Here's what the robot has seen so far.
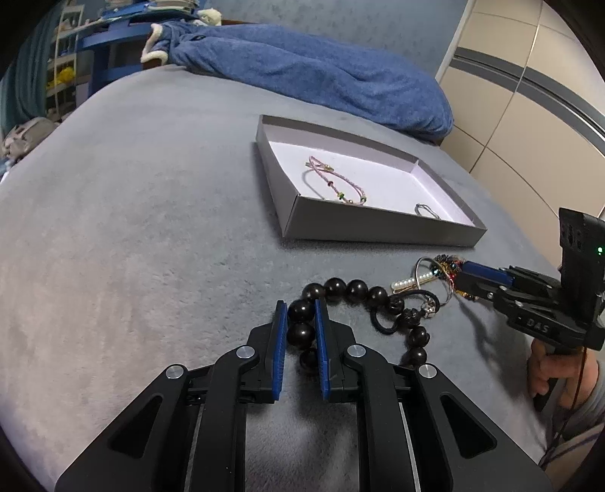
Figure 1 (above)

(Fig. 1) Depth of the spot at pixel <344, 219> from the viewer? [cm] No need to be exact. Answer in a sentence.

It's roughly 16 centimetres from the lens.

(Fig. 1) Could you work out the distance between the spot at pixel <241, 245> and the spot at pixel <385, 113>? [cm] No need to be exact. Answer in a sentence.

It comes to 95 centimetres.

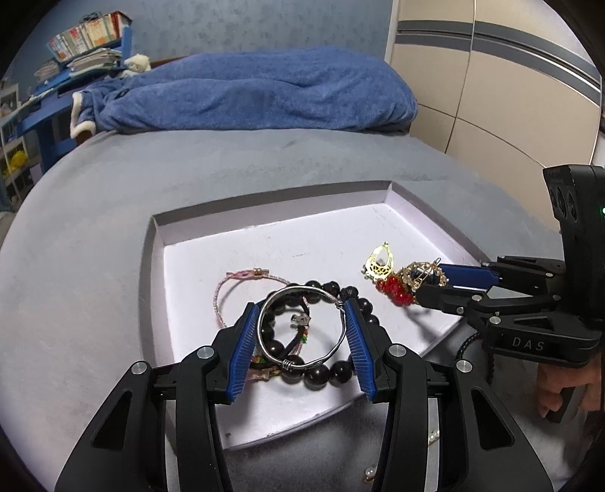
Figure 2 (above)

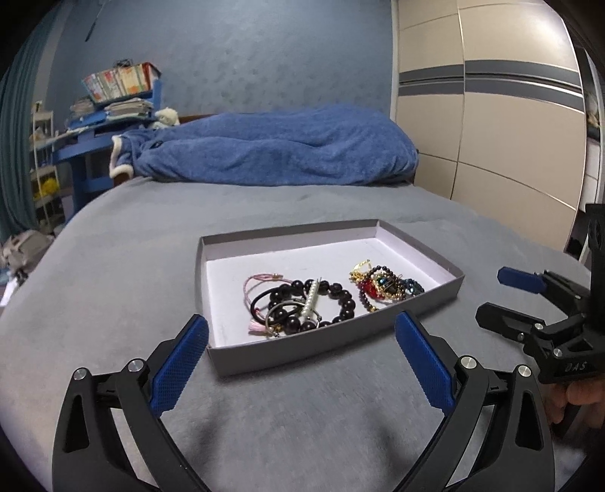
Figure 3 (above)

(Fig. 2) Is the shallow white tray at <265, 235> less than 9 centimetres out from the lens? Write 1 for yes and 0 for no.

0

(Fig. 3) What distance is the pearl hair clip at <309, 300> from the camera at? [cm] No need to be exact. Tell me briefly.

Approximately 22 centimetres.

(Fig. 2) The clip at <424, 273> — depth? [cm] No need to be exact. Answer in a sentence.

I'd say 17 centimetres.

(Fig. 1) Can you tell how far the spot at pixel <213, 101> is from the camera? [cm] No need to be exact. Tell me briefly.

39 centimetres or so.

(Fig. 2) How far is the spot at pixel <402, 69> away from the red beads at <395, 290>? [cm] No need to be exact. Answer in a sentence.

It's about 196 centimetres.

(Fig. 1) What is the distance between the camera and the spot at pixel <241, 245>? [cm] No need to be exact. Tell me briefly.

Estimated at 15 centimetres.

